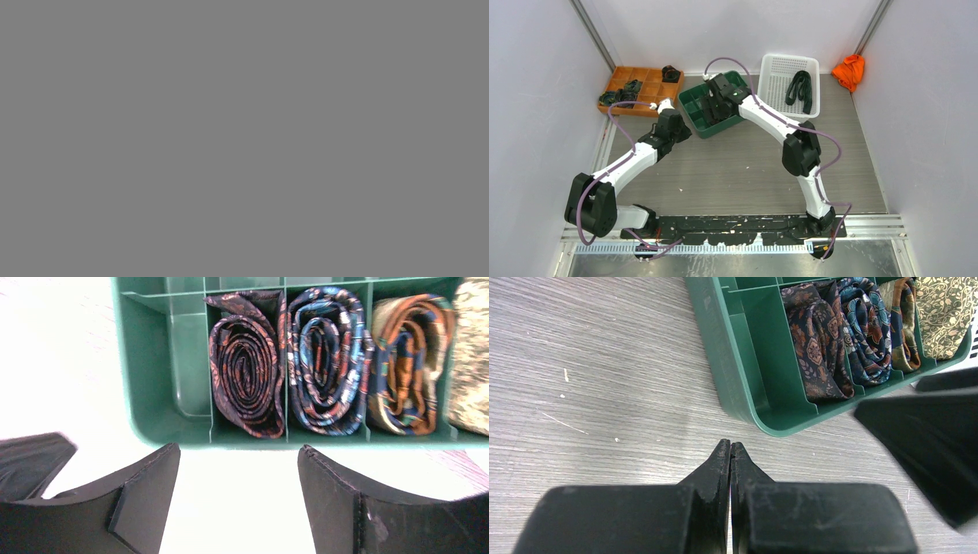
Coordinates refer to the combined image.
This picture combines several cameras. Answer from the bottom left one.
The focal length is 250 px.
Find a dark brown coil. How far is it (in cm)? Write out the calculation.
Pixel: (247, 369)
Endpoints: (210, 364), (285, 364)
Span in pixels = 285 − 210 = 75 px
Real span ≈ 5.7 cm
Depth = focal length × real span / span in pixels = 250 × 5.7 / 75 = 19.0 cm
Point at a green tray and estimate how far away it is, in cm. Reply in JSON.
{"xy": [173, 421], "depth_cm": 25.0}
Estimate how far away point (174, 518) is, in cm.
29.9
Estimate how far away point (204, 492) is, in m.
0.289
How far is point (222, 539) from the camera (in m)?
0.299
